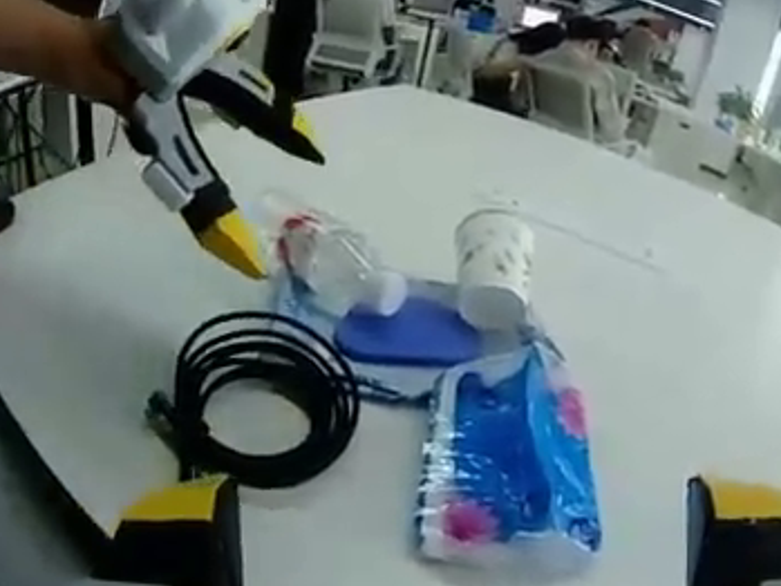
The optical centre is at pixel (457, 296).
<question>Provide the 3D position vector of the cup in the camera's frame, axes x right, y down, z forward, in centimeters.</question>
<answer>(2.4, -0.9, 35.6)</answer>
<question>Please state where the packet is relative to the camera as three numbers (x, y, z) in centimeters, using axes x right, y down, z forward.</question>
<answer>(2.6, 10.0, 26.3)</answer>
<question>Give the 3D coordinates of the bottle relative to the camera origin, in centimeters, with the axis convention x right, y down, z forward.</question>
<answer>(-10.4, -1.8, 35.3)</answer>
